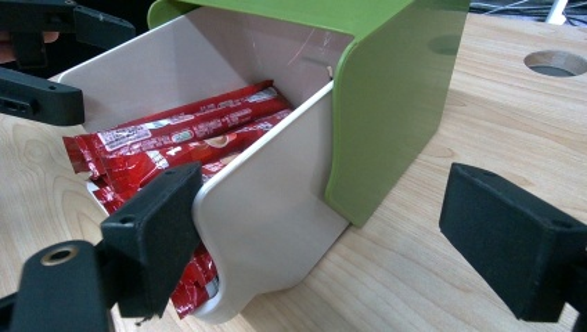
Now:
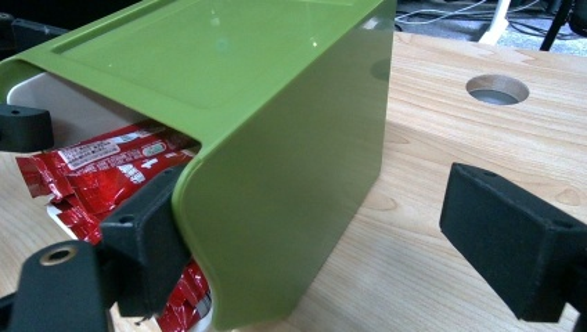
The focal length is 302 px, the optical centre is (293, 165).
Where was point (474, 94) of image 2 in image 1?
[532, 68]
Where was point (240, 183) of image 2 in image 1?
[367, 75]
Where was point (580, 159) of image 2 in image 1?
out of view
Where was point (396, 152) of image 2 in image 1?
[453, 113]
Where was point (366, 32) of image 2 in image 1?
out of view
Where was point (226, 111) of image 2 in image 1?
[364, 20]
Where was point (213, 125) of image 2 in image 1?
[358, 26]
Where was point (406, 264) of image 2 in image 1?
hidden
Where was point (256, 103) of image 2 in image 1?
[385, 16]
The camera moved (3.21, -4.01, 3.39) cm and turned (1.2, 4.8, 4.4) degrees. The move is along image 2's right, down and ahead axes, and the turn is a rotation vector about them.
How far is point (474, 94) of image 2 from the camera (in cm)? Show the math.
Match in image 1: (532, 68)
Lens distortion: small
Corrected for the turn = (532, 68) rotated by (-1.2, -4.8, -4.4) degrees = (485, 64)
Shift in y = 64 − 94 = -30 px
Pixels from centre = 64 − 165 = -101 px
Depth = (focal length × move down − pixels from centre × move ahead) ÷ shift = (302 × (-4.01) − (-101) × 3.39) ÷ (-30) = (-1211.02 − (-342.39)) ÷ (-30) = -868.63 ÷ (-30) = 29.0 cm
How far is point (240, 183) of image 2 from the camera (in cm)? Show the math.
Match in image 1: (367, 75)
Lens distortion: small
Corrected for the turn = (367, 75) rotated by (-1.2, -4.8, -4.4) degrees = (334, 79)
Shift in y = 79 − 183 = -104 px
Pixels from centre = 79 − 165 = -86 px
Depth = (focal length × move down − pixels from centre × move ahead) ÷ shift = (302 × (-4.01) − (-86) × 3.39) ÷ (-104) = (-1211.02 − (-291.54)) ÷ (-104) = -919.48 ÷ (-104) = 8.8 cm
